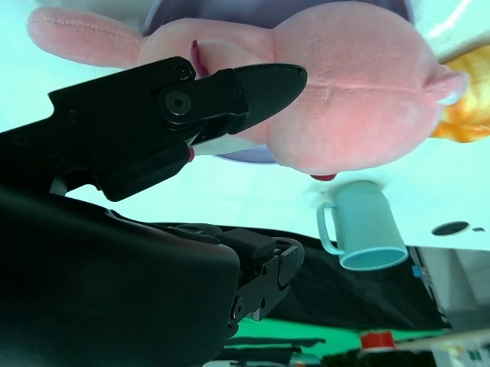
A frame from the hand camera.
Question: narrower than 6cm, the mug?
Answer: no

